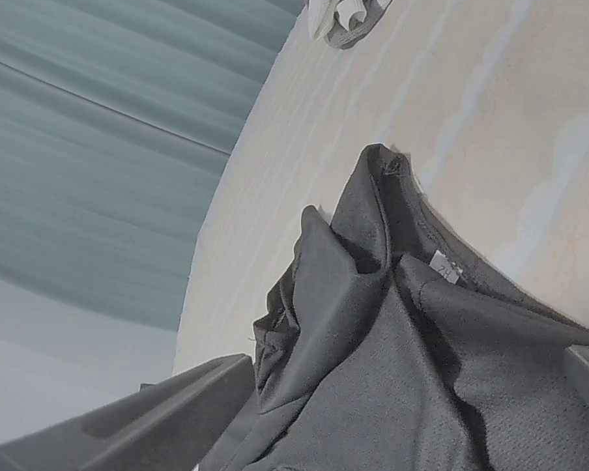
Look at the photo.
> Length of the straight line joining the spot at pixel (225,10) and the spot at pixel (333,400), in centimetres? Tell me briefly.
distance from the spot at pixel (225,10) to the spot at pixel (333,400) is roughly 166.3 centimetres
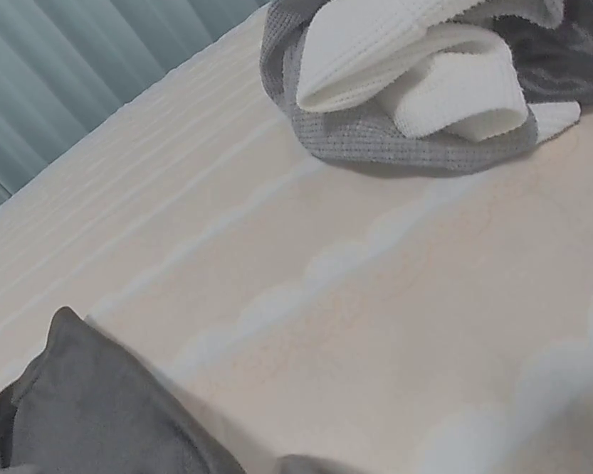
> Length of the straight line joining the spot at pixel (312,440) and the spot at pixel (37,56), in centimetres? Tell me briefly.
distance from the spot at pixel (312,440) to the spot at pixel (37,56) is roughly 146.2 centimetres
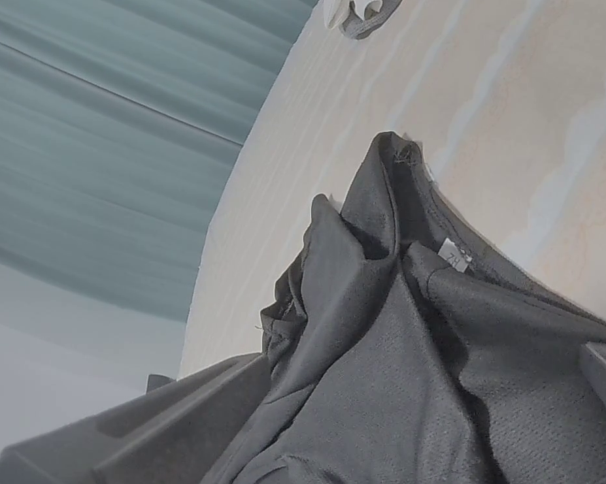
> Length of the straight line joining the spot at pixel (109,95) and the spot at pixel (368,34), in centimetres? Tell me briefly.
distance from the spot at pixel (109,95) to the spot at pixel (368,34) is roughly 176.3 centimetres
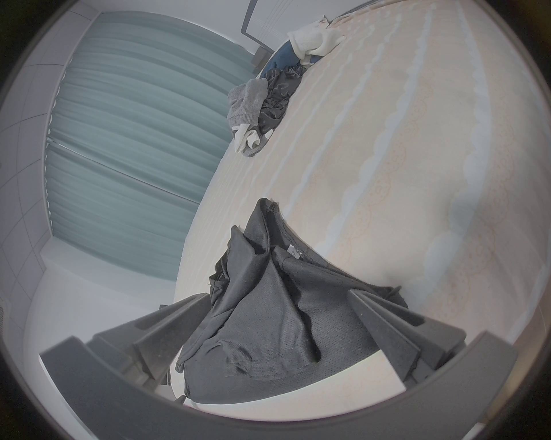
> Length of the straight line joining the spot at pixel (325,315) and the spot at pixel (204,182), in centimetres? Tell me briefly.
distance from the spot at pixel (325,315) to the spot at pixel (204,182) is roughly 176.0 centimetres
